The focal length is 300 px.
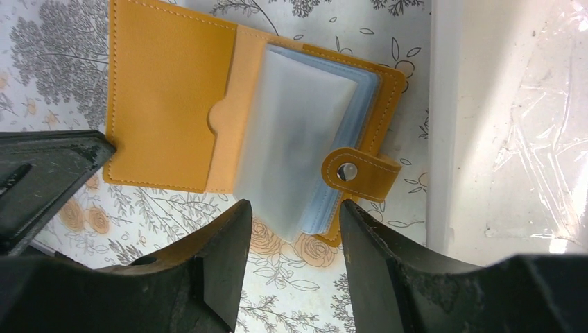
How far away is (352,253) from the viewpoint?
11.5 cm

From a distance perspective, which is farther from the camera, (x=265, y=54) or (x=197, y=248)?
(x=265, y=54)

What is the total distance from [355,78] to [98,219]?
0.267 metres

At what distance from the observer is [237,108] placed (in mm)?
176

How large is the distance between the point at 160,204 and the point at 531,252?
24.6 centimetres

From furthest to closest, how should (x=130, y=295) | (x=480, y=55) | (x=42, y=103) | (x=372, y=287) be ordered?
(x=42, y=103)
(x=480, y=55)
(x=372, y=287)
(x=130, y=295)

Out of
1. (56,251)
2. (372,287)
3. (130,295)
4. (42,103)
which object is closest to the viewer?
(130,295)

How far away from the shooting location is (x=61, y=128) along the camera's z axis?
269 mm

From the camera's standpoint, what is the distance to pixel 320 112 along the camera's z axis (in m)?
0.150

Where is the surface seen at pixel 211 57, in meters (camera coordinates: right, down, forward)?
(-0.046, -0.060, 0.159)

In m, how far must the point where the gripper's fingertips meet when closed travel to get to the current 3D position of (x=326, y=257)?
0.062

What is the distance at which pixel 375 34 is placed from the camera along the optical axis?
153 mm

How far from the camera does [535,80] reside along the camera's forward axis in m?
0.129

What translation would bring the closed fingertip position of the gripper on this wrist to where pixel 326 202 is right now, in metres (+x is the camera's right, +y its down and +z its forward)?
(0.016, -0.001, 0.010)

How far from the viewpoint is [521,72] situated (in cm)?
13.0

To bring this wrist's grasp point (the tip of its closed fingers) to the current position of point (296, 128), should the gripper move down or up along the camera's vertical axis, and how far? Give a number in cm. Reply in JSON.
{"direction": "up", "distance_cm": 4.0}

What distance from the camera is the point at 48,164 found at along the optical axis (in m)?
0.149

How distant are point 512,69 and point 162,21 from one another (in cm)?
16.3

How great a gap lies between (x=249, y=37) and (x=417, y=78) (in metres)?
0.091

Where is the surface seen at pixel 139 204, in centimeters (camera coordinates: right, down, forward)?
(-13.2, 2.9, 25.1)

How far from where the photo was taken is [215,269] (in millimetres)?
85

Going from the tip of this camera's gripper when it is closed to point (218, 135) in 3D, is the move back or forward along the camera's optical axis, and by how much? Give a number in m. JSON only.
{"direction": "forward", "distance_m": 0.030}

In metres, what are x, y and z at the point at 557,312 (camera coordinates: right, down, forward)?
(0.026, 0.014, 0.030)

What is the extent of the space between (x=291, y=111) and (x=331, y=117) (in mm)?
23

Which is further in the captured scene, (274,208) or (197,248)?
(274,208)

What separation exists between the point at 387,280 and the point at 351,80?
9.9cm

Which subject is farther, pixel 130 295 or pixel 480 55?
pixel 480 55
